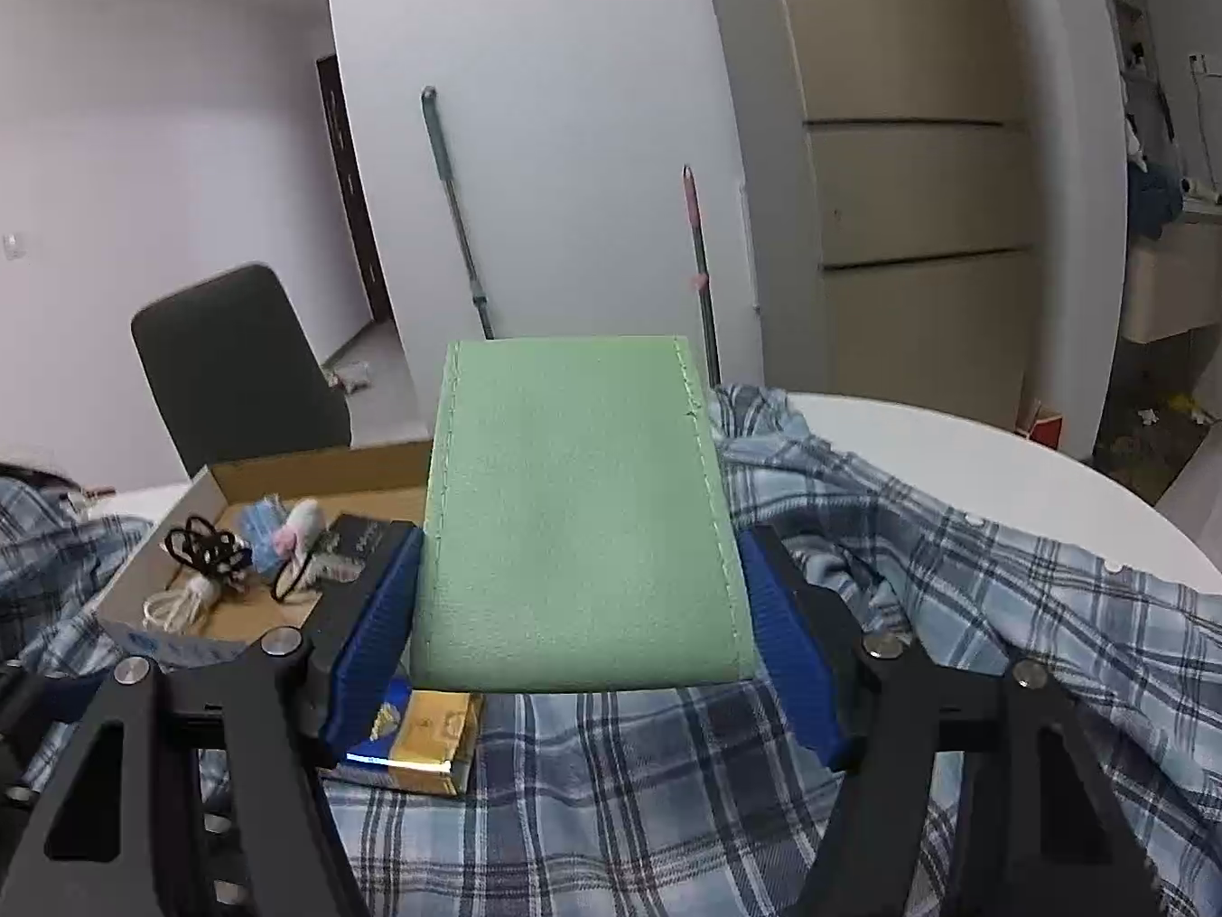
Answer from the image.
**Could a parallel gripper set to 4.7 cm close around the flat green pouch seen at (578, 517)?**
no

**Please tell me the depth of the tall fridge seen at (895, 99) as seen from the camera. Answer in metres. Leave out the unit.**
0.744

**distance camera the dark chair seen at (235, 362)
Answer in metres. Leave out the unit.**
0.993

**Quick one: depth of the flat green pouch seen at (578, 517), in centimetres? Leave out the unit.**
12.2

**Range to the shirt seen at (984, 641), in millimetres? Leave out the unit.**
161

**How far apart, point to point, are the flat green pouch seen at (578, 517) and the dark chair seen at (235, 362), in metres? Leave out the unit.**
1.123

